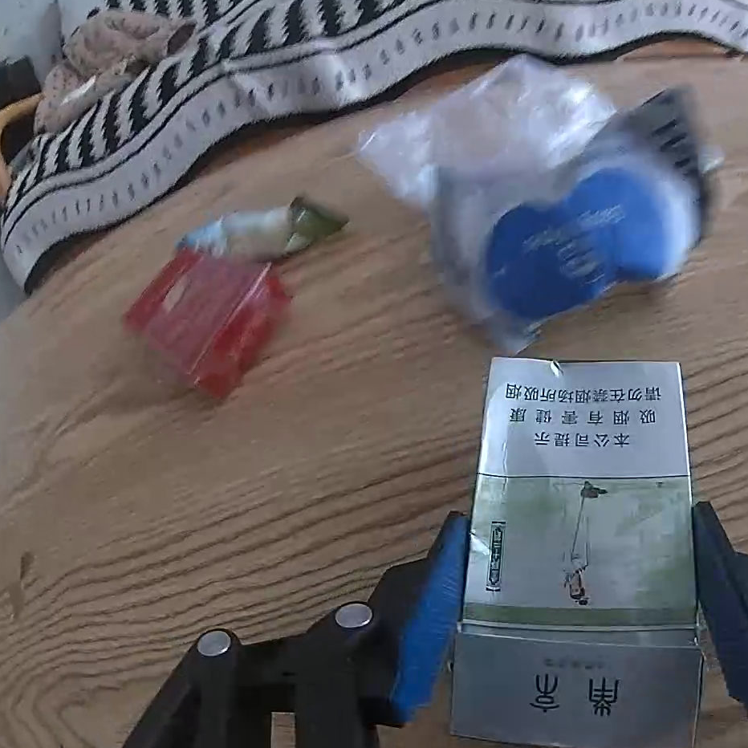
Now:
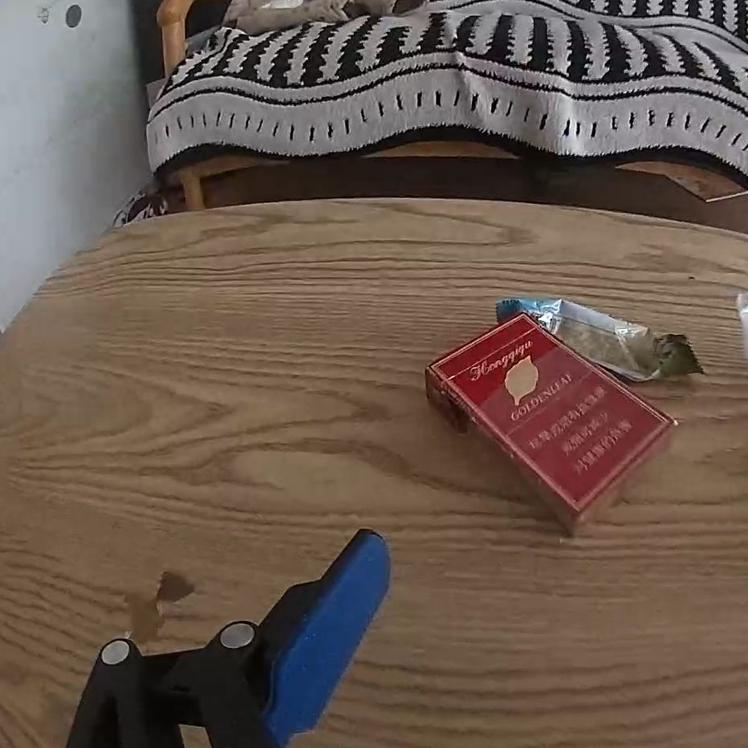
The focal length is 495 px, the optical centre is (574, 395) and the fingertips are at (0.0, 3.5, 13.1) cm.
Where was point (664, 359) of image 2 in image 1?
[295, 225]
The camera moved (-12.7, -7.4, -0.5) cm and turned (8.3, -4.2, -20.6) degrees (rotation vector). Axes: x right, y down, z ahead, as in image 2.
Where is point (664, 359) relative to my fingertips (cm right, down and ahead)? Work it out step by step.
Match in image 1: (295, 225)
Lens distortion: too large to triangulate
Depth by eye ≈ 22.9 cm
Right of the camera = (x - centre x) × depth / focal length = (664 - 574) × 22.9 / 495 = 4.2 cm
Down from the camera = (y - centre y) × depth / focal length = (359 - 395) × 22.9 / 495 = -1.7 cm
From the fingertips = (right, down, depth) - fingertips = (4.2, -1.7, 22.9) - (0.0, 3.5, 13.1) = (4.2, -5.2, 9.8) cm
Would closing now pinch that exact spot? no
